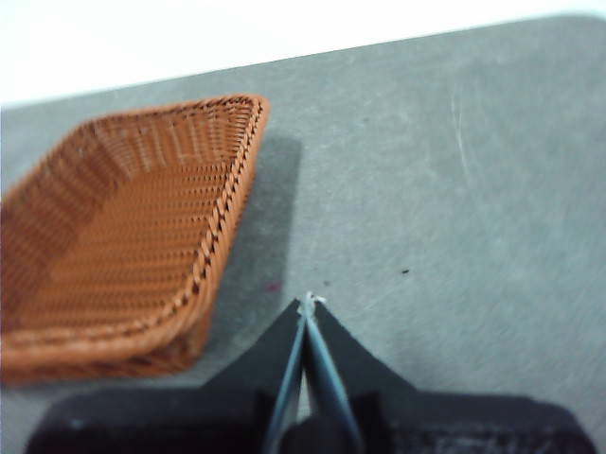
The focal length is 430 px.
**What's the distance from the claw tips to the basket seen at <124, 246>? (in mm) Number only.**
250

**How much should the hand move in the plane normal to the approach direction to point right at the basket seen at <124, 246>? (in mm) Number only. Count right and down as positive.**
-146, 65

